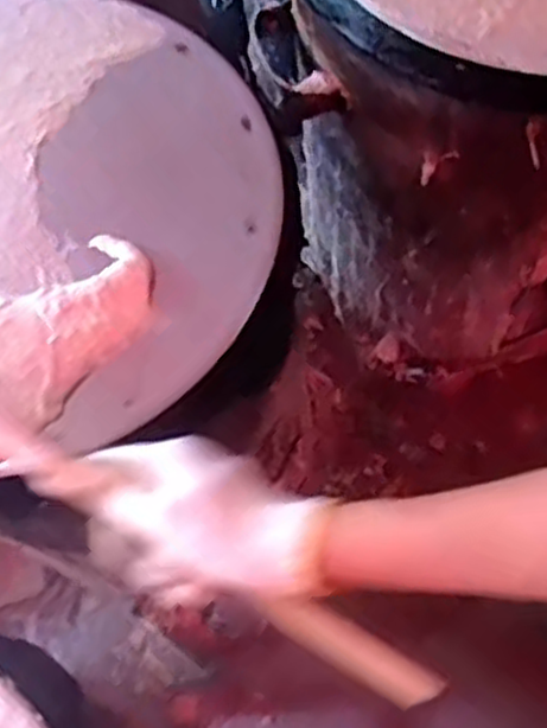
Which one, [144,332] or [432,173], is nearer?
[144,332]

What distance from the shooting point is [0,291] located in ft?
1.93

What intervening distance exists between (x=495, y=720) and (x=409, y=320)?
570 mm

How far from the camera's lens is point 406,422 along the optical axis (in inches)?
54.28

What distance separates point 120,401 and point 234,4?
0.73 meters

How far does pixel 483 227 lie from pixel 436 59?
8.74 inches

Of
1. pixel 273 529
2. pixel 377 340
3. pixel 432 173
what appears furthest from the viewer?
pixel 377 340

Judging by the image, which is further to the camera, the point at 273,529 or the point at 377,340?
the point at 377,340

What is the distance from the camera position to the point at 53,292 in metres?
0.57

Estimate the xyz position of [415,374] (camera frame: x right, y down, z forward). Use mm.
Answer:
(180, 13, 1104)

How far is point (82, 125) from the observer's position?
63.1 centimetres

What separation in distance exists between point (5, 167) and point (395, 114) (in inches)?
11.89

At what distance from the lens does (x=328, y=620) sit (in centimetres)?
47.2

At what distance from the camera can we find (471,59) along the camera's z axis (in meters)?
0.62

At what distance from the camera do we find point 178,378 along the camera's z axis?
574mm

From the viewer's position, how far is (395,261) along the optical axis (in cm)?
93.7

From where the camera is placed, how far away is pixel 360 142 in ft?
2.59

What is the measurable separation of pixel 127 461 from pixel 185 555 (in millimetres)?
61

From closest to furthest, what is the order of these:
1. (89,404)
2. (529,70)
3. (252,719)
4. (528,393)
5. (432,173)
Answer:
(89,404) < (529,70) < (432,173) < (252,719) < (528,393)

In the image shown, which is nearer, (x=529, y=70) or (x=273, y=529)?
(x=273, y=529)

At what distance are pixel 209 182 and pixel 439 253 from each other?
35.5 cm

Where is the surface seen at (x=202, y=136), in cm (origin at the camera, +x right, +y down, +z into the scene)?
(-4.7, -15.4, 61.6)

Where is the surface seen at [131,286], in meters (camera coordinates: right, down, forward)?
(-0.089, -0.049, 0.578)
